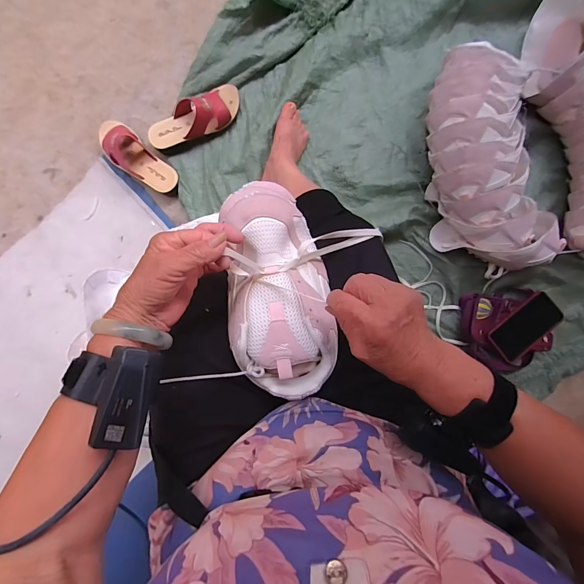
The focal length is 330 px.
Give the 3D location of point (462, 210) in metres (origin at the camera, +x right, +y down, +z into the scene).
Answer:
(0.342, -0.164, 0.655)

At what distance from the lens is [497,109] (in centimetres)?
60.0

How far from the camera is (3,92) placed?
80.0 cm

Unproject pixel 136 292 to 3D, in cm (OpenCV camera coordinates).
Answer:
(-13.2, 0.1, 27.6)

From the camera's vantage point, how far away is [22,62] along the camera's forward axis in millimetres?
777

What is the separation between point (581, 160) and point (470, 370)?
0.699 m

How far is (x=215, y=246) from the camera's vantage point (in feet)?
0.938

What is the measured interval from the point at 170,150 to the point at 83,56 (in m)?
0.334

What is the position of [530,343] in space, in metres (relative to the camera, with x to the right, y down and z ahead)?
(0.541, 0.116, 0.738)

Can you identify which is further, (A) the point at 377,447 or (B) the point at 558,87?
(B) the point at 558,87

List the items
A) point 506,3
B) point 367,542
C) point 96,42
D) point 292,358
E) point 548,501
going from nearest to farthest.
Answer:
point 367,542
point 548,501
point 292,358
point 506,3
point 96,42

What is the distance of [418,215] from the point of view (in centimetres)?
73.2

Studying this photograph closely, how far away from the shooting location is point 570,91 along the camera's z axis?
25.58 inches

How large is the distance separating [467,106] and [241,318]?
595 mm

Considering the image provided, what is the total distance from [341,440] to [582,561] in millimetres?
193

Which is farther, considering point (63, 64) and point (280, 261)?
point (63, 64)

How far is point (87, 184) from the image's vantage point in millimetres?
777

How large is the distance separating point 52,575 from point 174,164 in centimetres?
74.3

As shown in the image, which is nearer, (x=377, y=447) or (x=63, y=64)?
(x=377, y=447)

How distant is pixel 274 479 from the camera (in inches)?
11.60

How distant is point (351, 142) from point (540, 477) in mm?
703

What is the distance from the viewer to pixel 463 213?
2.149 feet

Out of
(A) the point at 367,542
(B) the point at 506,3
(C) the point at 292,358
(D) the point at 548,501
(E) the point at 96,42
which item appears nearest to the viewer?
(A) the point at 367,542
